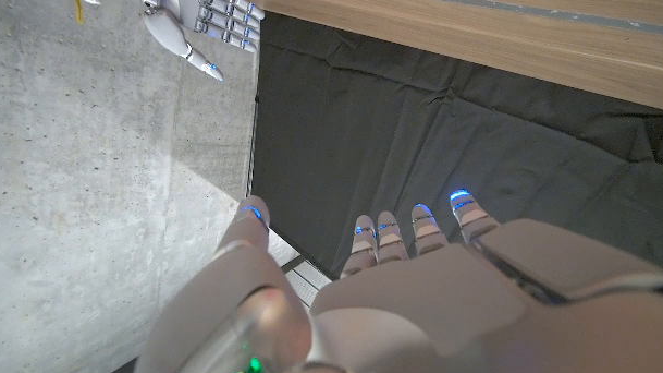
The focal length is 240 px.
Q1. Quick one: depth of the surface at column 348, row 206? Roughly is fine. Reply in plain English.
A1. The z-distance from the camera to the surface at column 348, row 206 is 37 inches.

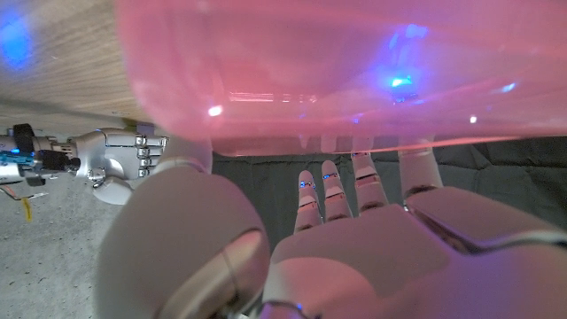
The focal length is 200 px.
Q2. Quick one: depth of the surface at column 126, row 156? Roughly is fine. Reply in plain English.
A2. The z-distance from the camera to the surface at column 126, row 156 is 14 inches.

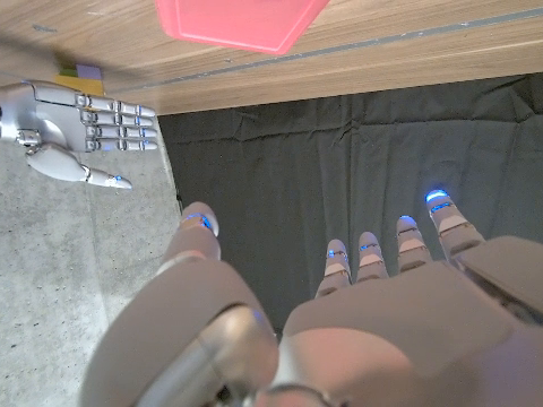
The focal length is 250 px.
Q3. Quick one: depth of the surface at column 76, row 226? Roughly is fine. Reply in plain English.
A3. The z-distance from the camera to the surface at column 76, row 226 is 34 inches.

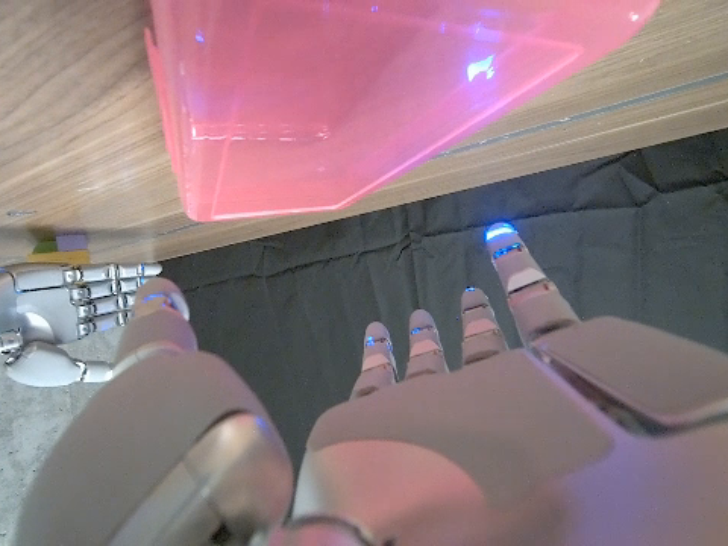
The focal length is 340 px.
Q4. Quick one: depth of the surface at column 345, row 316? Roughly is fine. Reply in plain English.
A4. The z-distance from the camera to the surface at column 345, row 316 is 33 inches.

